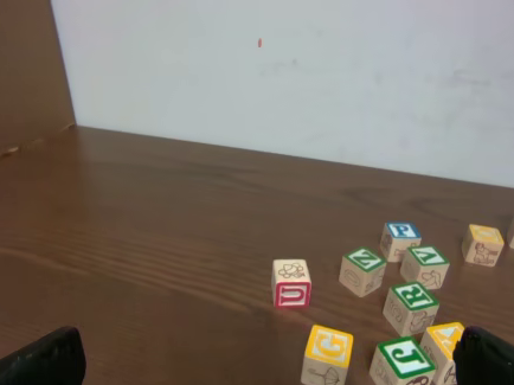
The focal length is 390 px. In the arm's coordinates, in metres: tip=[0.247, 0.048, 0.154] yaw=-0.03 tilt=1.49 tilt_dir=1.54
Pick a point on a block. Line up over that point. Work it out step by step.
Block: at (331, 342)
Spot straight below the gripper: below the picture
Offset right in the picture ≈ 0.052 m
Offset up in the picture ≈ 0.120 m
Picture right, in the arm's axes = (cos(yaw), sin(yaw)) = (cos(-0.03), sin(-0.03)) = (1.000, -0.030)
Picture up, in the arm's axes = (-sin(yaw), cos(yaw)) = (0.030, 1.000)
Move = offset right · picture right + offset up · picture up = 0.052 · (1.000, -0.030) + 0.120 · (0.030, 1.000) = (0.056, 0.118) m
Target = tip + move = (0.247, 0.048) + (0.056, 0.118) = (0.303, 0.166) m
Distance to move = √(0.056² + 0.118²) = 0.131 m
Lined up before the move (within 0.02 m)? 0.131 ≥ 0.02, so no
